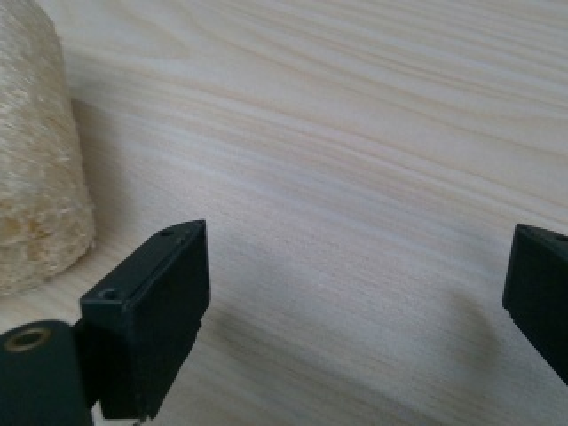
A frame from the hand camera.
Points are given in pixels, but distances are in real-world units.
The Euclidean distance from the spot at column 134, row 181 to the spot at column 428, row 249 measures 0.097m.
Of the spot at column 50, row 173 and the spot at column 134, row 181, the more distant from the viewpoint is the spot at column 134, row 181.
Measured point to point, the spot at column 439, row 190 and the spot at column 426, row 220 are 0.013m apart.
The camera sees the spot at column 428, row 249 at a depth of 0.114m.
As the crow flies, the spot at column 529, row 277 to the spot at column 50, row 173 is 0.109m.
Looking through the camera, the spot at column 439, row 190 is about 0.124m away.
